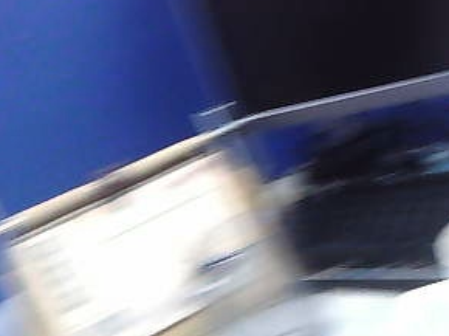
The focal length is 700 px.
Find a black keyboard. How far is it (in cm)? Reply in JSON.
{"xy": [363, 233], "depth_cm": 58.9}
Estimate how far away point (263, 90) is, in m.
0.615
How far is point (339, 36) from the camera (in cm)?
55.3
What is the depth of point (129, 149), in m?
0.845
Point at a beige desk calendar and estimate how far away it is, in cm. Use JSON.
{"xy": [106, 256], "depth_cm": 57.2}
